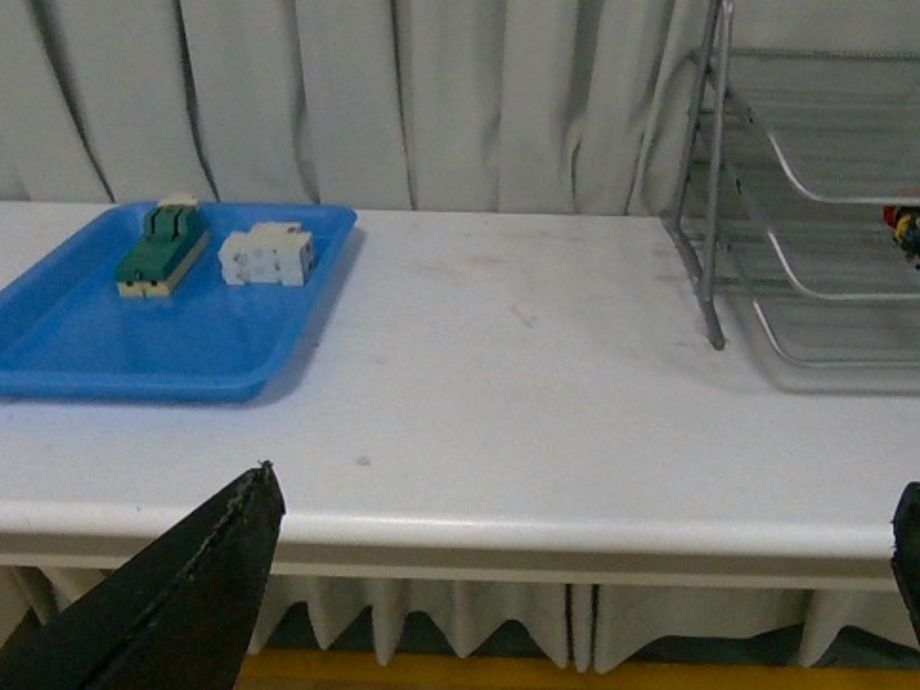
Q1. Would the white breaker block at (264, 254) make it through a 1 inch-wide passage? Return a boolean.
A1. False

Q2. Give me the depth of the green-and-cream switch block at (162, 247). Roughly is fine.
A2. 27 inches

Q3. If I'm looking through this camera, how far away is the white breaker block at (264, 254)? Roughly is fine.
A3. 27 inches

